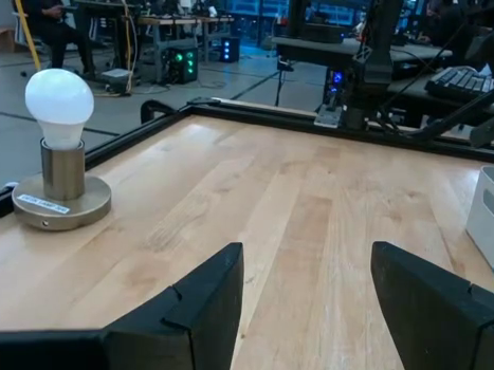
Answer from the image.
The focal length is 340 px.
Give me the in-plane correction for aiming the gripper at the bulb at (58, 95).
215mm left; 33mm up
What's the remaining forward stroke to the bulb at (58, 95)?
236mm
